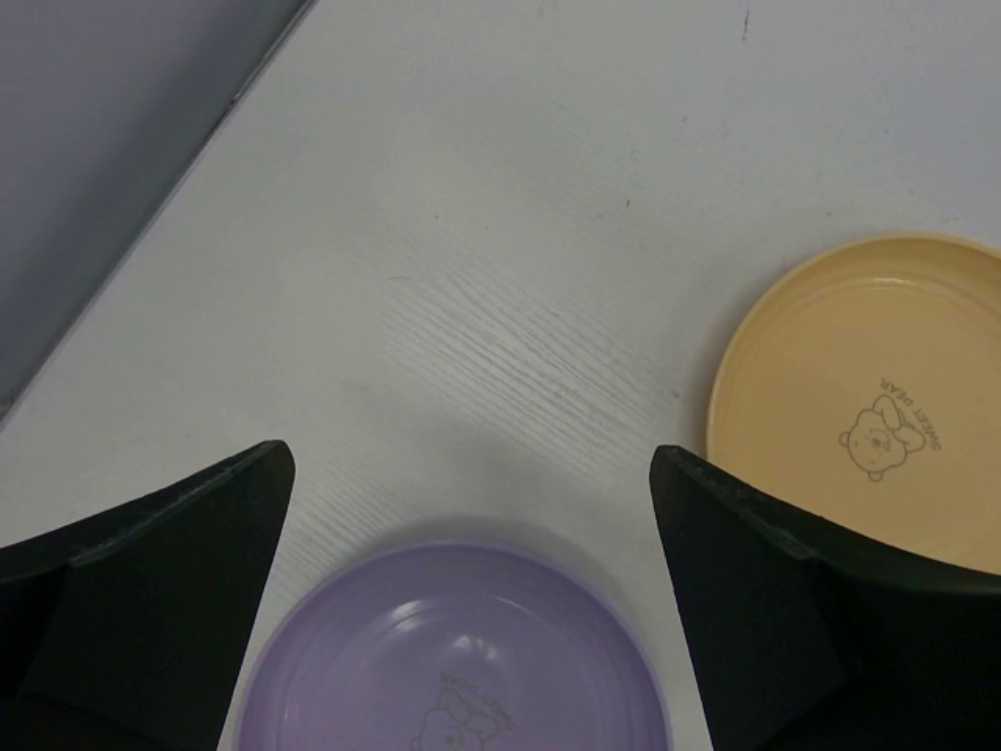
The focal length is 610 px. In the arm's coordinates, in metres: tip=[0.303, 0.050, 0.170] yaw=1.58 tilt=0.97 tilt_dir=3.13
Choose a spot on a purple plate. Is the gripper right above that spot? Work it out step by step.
Purple plate: at (440, 645)
Spot straight below the gripper: (471, 447)
Offset right in the picture: about -0.014 m
Offset up in the picture: about -0.095 m
Picture right, in the arm's axes = (cos(yaw), sin(yaw)) = (cos(1.58), sin(1.58)) = (-0.009, 1.000)
Picture up, in the arm's axes = (-sin(yaw), cos(yaw)) = (-1.000, -0.009)
Move = offset right * picture right + offset up * picture up = -0.014 * (-0.009, 1.000) + (-0.095) * (-1.000, -0.009) = (0.095, -0.013) m
Goal = tip + move = (0.303, 0.050) + (0.095, -0.013) = (0.398, 0.037) m
Distance to move = sqrt(0.095^2 + (-0.013)^2) = 0.096 m
Lined up (within 0.02 m)? 0.096 >= 0.02, so no
